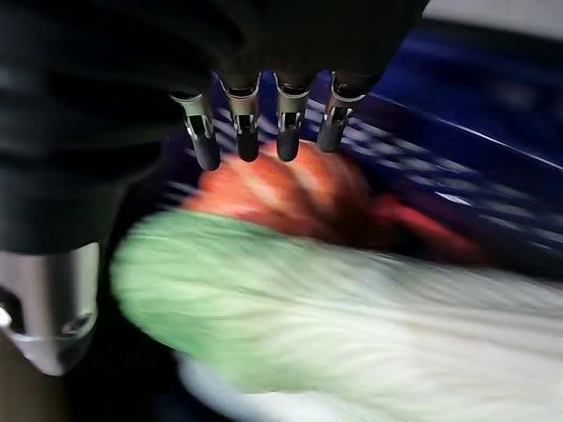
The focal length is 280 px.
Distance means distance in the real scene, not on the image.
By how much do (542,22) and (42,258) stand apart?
0.688 ft

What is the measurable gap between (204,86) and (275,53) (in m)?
0.020

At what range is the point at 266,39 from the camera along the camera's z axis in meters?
0.063

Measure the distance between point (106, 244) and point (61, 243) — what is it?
0.043 feet

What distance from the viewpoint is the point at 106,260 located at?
0.284 metres

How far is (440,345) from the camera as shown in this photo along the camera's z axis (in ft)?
0.364

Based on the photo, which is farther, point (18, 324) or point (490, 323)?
point (490, 323)

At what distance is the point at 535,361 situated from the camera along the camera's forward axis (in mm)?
104

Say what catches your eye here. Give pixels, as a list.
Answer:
- cabbage (353,325)

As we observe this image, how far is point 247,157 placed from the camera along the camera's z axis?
16.7cm

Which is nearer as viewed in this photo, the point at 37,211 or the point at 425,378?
the point at 37,211

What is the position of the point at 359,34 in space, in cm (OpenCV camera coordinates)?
(2.1, -4.4, 6.6)

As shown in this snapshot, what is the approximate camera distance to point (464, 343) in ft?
0.361

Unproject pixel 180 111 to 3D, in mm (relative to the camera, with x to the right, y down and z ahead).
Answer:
(-21, -27, 68)

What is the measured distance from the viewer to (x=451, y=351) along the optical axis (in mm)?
110

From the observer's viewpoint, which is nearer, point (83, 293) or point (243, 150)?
point (83, 293)

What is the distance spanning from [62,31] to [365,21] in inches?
2.28

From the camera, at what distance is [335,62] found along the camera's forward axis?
76 millimetres
